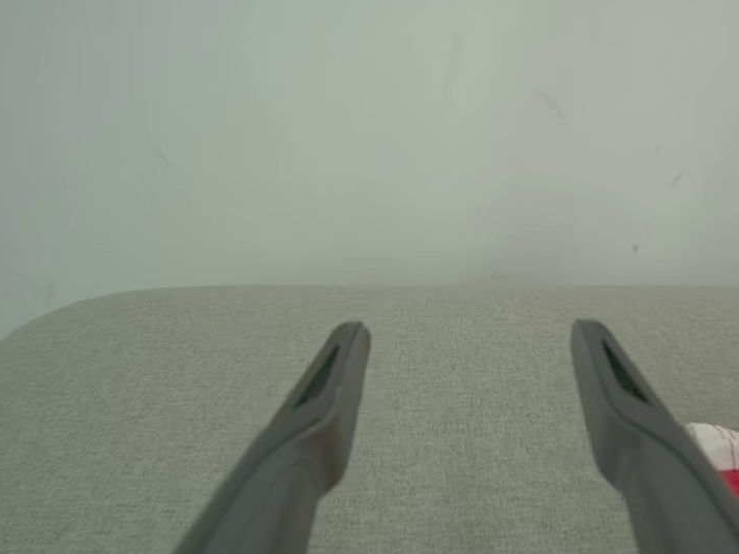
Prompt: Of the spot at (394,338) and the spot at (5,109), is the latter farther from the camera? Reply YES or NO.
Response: YES.

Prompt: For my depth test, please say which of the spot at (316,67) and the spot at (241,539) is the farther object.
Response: spot at (316,67)

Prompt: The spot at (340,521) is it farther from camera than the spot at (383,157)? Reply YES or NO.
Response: NO.

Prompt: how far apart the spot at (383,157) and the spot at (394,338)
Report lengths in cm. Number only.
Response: 30.0

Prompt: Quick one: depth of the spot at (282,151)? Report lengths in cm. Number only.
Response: 56.8

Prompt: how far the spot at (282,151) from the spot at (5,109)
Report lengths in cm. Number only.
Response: 28.5

